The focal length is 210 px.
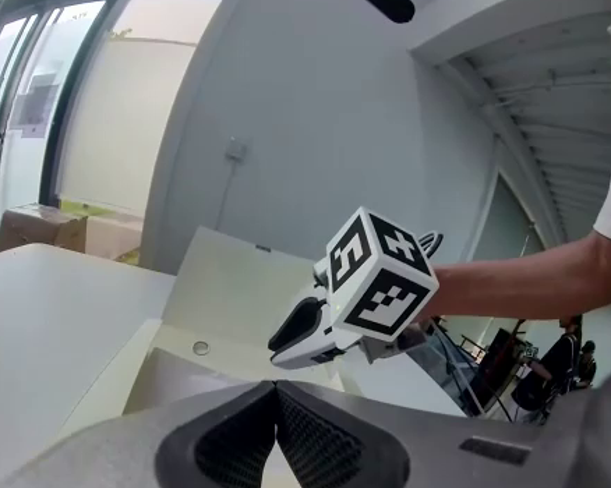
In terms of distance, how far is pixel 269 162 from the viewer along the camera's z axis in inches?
42.03

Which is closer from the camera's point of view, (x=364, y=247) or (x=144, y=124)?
(x=364, y=247)

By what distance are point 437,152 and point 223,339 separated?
172.2cm

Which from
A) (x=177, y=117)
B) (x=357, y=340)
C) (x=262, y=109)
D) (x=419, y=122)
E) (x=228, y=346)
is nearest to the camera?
(x=357, y=340)

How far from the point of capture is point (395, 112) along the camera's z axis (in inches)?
48.68

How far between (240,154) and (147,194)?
29.15 inches

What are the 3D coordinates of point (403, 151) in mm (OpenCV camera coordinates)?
(631, -599, 1297)

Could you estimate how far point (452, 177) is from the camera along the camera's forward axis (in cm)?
146.6

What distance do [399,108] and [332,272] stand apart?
150.8cm

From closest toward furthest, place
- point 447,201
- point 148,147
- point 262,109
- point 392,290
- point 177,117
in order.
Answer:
point 392,290 → point 177,117 → point 262,109 → point 148,147 → point 447,201

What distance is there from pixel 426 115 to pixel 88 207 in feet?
8.03

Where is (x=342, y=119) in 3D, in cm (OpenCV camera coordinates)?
(22.0, -70.7, 114.6)

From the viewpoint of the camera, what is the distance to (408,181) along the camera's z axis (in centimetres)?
134.3

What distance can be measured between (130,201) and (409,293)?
5.341 feet

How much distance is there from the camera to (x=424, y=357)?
1.26 m

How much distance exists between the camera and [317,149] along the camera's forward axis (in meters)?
1.13

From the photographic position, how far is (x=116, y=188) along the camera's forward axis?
109.3 centimetres

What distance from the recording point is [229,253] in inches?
17.10

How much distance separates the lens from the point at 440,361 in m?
1.15

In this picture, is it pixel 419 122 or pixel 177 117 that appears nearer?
pixel 177 117

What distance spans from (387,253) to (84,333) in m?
0.41

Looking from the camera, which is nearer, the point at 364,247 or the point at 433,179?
the point at 364,247

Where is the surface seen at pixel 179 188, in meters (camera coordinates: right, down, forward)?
(-0.621, -0.298, 0.946)
